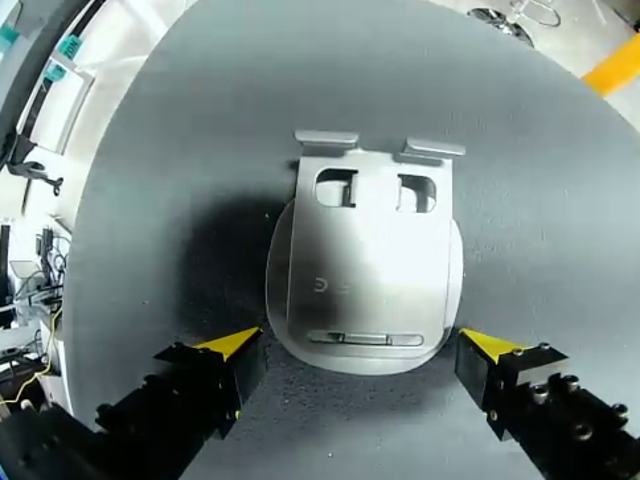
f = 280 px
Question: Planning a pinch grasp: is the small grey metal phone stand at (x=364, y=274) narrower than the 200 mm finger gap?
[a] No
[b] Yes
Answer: b

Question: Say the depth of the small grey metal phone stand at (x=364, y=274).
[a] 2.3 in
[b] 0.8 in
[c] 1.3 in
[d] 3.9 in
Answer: d

